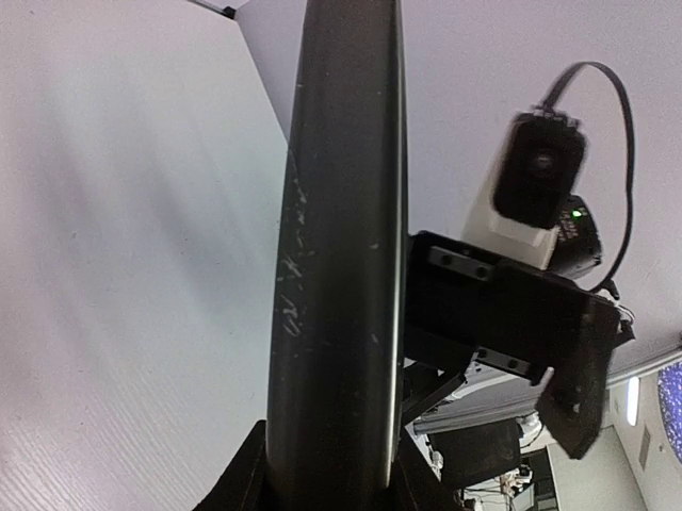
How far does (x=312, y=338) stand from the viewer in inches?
2.52

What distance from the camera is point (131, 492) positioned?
0.658ft

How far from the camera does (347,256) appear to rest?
6.6 centimetres

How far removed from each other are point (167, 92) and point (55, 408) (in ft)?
1.181

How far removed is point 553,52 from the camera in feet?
1.646

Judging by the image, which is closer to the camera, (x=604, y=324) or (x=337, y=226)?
(x=337, y=226)

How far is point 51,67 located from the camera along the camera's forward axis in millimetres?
230

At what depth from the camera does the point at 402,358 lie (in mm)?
70

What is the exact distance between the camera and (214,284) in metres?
0.375

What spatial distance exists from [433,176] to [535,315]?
0.516 metres

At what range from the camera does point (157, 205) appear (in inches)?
12.86

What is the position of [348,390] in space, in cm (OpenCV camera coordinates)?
(0.3, 2.6, 6.2)

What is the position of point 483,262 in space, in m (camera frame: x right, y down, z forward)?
(0.076, 0.007, 0.171)

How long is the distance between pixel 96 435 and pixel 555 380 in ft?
0.949

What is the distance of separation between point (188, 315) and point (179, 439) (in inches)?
4.60

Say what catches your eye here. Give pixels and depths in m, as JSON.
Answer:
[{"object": "rod", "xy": [341, 213], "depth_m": 0.067}]

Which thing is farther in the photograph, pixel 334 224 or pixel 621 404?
pixel 621 404

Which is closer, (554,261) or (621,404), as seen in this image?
(554,261)
